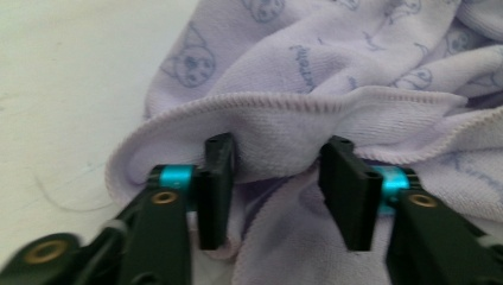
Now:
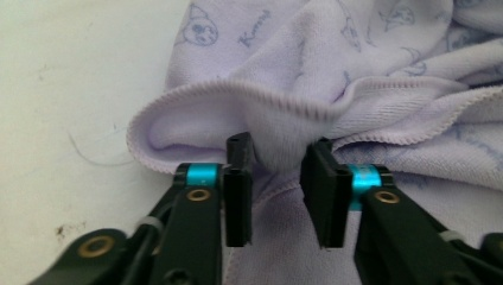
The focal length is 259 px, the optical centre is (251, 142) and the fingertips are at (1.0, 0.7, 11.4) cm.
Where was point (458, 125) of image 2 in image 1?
[455, 153]
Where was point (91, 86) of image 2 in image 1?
[61, 116]
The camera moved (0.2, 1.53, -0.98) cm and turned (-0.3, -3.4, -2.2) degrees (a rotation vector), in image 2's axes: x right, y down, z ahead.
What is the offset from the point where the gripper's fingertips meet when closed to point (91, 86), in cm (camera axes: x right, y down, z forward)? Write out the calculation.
Match in image 1: (61, 116)
Lens distortion: small
With the camera's turn undone = (61, 116) rotated by (0.3, 3.4, 2.2) degrees = (85, 109)
Shift in y = 109 - 86 = 23 px
Pixels from centre = 109 - 142 = -33 px
Depth = (focal length * move down - pixels from centre * move ahead) / shift = (259 * 1.53 - (-33) * (-0.98)) / 23 = (396.27 - 32.34) / 23 = 363.93 / 23 = 15.8 cm
Right of the camera ~ -9.9 cm
Down from the camera ~ -3.5 cm
Offset = (right, down, depth) - fingertips = (-9.9, -3.5, 15.8) - (1.0, 0.7, 11.4) = (-10.9, -4.2, 4.4) cm
Between the fingers? no
